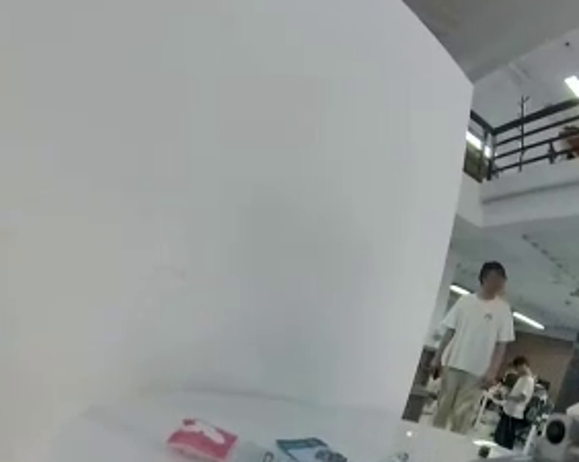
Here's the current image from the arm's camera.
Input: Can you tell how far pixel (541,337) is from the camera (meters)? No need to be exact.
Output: ~5.67 m
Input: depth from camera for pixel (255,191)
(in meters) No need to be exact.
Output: ~0.81 m
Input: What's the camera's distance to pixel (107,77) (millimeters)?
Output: ~740 mm
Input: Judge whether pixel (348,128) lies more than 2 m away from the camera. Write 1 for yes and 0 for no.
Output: 0
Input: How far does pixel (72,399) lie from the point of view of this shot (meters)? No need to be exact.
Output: ~0.58 m
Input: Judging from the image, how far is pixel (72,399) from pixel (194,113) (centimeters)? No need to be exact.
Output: ~77 cm
